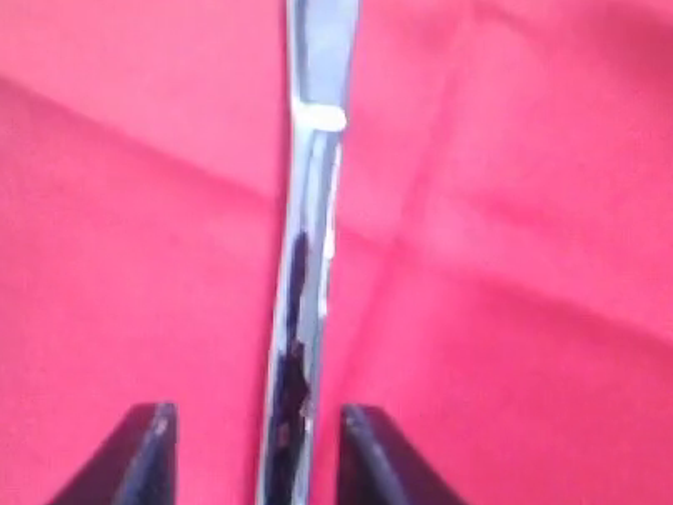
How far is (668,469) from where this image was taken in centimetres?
17.8

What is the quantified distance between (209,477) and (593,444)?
79 mm

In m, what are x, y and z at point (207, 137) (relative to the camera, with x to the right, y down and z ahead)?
(-0.026, -0.023, 0.162)

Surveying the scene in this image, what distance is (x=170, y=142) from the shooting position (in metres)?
0.161

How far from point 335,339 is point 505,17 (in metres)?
0.074

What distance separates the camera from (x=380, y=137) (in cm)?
16.8

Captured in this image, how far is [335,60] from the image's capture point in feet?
0.545

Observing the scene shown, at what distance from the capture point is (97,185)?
159 millimetres

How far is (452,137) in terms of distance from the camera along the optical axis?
17.0cm

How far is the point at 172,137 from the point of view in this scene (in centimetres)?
16.1

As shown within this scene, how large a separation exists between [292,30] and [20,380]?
8.8 centimetres

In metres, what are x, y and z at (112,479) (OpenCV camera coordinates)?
(-0.025, 0.025, 0.090)

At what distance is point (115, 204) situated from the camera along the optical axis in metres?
0.160

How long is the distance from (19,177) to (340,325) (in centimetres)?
7.1

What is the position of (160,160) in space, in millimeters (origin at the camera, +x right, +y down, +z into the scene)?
(-35, -18, 161)

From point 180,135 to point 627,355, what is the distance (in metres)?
0.102

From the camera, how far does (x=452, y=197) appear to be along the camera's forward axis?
17.1 cm

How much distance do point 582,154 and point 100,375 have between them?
0.108 m
